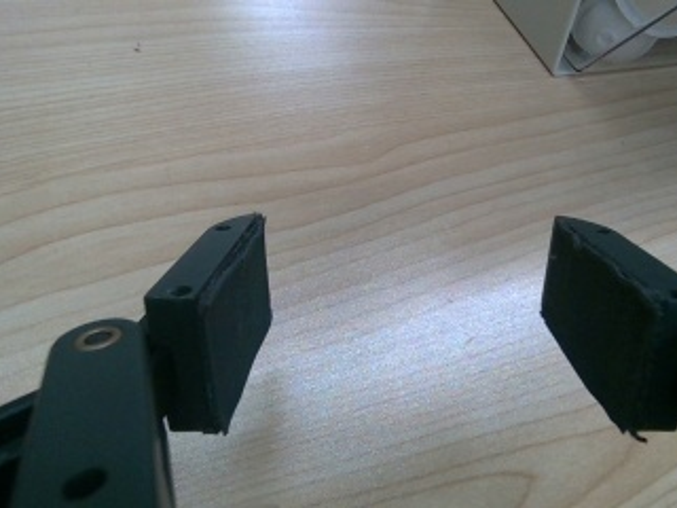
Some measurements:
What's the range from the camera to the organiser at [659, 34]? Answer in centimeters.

19 centimeters

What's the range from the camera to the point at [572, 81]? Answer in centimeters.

22 centimeters

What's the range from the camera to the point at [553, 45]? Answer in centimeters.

21 centimeters

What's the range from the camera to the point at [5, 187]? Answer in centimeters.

16 centimeters

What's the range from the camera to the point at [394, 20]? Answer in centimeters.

23 centimeters

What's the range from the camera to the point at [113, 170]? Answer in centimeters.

17 centimeters

